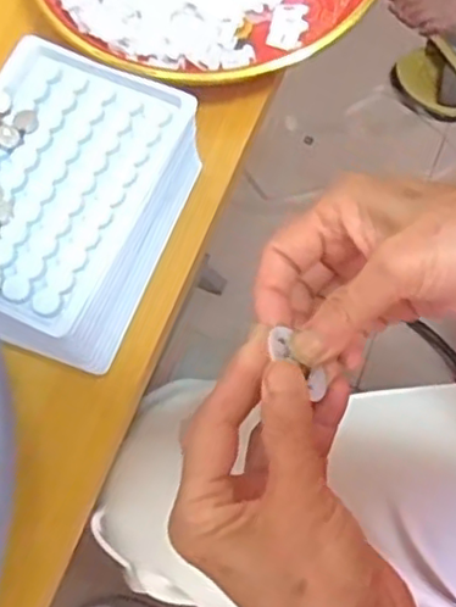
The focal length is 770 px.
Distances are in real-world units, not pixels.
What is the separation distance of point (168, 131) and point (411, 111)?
27.35 inches

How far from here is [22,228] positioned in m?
0.362

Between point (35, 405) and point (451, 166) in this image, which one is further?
point (451, 166)

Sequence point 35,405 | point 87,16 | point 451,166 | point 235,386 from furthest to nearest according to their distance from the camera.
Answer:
point 451,166
point 87,16
point 35,405
point 235,386

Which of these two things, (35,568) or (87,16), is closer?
(35,568)

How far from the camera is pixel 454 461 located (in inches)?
15.51

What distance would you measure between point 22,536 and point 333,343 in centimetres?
20.6

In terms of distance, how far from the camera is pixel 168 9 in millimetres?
464

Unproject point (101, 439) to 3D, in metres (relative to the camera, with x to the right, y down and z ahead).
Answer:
(-0.067, 0.073, 0.424)

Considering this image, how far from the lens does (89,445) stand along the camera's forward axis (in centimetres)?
42.1

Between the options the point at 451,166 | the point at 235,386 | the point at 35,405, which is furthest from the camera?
the point at 451,166

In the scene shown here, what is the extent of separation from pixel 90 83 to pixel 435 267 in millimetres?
204

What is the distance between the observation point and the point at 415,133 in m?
0.986

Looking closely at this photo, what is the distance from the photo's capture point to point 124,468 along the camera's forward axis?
40.2cm

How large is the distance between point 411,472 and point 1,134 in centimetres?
26.3

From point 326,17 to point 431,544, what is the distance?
0.307 metres

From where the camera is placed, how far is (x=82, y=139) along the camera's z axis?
375 millimetres

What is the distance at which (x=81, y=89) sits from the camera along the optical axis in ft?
1.262

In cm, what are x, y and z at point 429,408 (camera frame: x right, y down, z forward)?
(11.1, 5.8, 41.3)

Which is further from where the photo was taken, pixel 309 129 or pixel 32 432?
pixel 309 129

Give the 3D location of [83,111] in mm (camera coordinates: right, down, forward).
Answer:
(-69, -93, 380)

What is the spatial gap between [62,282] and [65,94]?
98mm

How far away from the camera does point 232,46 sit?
45.3cm
